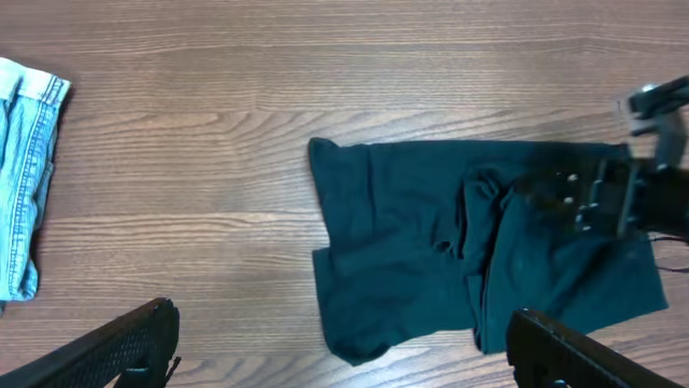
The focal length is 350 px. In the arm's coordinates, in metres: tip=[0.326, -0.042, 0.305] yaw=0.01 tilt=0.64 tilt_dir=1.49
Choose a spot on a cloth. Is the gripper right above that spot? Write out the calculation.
Cloth: at (446, 257)
Where the gripper would land: (325, 272)
Error right in the image ≈ 0.141 m
Error up in the image ≈ 0.019 m
Image right, in the arm's axes = (cos(yaw), sin(yaw)) = (cos(0.01), sin(0.01)) = (1.000, 0.010)
Image up, in the arm's axes = (-sin(yaw), cos(yaw)) = (-0.010, 1.000)
Move = error right × image right + error up × image up = 0.141 × (1.000, 0.010) + 0.019 × (-0.010, 1.000) = (0.141, 0.020) m
Target = tip + move = (0.326, -0.042) + (0.141, 0.020) = (0.467, -0.022) m
Distance to move = √(0.141² + 0.020²) = 0.142 m
Lined up (within 0.02 m)? 0.142 ≥ 0.02, so no
